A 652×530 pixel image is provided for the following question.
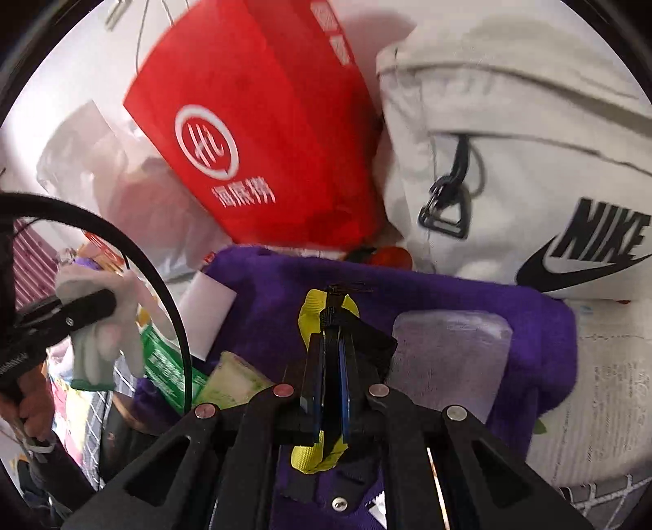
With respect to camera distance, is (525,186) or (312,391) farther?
(525,186)

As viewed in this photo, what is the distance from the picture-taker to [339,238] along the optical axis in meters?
0.234

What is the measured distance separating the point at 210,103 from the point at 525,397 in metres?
0.293

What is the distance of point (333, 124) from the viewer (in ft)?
0.526

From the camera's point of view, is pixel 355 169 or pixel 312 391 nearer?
pixel 312 391

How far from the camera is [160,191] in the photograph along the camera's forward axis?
0.929 feet

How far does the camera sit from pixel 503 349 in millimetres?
131

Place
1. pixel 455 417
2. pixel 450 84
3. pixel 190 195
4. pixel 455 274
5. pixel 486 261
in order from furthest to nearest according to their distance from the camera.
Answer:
pixel 190 195 → pixel 455 274 → pixel 486 261 → pixel 450 84 → pixel 455 417

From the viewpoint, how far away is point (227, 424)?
0.065 m

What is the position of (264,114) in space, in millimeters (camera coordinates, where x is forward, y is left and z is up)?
(144, 47, 114)

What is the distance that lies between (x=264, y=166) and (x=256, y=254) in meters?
0.099

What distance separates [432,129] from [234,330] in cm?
25.0

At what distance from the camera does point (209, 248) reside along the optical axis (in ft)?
1.140

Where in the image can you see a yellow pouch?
(314,310)

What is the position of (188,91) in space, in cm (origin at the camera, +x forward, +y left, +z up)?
(13.7, 11.7, 15.1)

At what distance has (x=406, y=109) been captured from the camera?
0.436ft

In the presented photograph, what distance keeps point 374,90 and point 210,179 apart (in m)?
0.193

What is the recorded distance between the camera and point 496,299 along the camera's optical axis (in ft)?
0.465
